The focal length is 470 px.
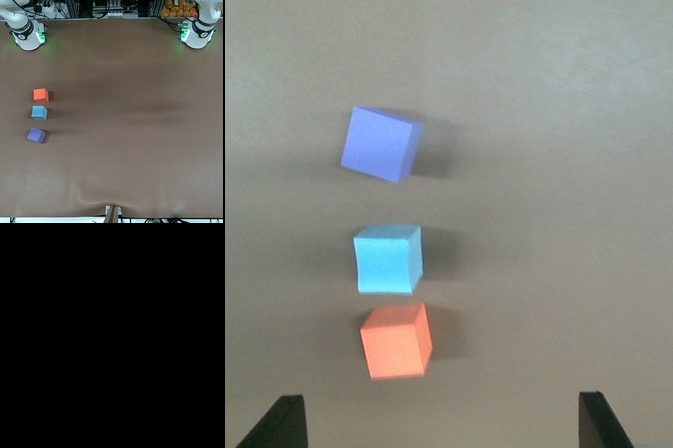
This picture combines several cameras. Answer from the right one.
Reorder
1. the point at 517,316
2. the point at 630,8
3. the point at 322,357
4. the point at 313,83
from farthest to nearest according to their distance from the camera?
the point at 322,357 > the point at 517,316 > the point at 313,83 > the point at 630,8

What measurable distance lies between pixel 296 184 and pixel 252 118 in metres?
0.087

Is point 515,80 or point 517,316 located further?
point 517,316

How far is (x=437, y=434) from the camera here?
62.5 cm

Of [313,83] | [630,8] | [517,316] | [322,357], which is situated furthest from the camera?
[322,357]

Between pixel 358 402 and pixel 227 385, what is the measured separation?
185 millimetres

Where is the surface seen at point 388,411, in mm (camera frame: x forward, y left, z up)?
(626, 81, -254)

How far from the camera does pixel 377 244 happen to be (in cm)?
50.0

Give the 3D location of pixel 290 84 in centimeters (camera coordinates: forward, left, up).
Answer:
(53.1, 17.8, 15.7)

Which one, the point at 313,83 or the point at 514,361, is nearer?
the point at 313,83

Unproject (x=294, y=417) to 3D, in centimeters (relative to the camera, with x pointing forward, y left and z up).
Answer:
(14.1, 4.7, -5.9)

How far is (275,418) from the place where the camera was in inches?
5.18

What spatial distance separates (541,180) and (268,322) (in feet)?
1.298

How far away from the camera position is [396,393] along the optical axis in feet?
2.024

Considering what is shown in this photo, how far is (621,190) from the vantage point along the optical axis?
511 mm

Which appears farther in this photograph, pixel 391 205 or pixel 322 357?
pixel 322 357

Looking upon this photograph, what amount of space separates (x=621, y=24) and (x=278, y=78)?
376 mm

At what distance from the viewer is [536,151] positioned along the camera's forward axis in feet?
1.683

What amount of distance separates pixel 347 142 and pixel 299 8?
161 millimetres

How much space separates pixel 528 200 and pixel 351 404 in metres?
0.366

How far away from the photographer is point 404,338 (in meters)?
0.519

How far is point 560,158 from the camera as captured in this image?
511mm

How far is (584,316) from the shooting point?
55.4 centimetres
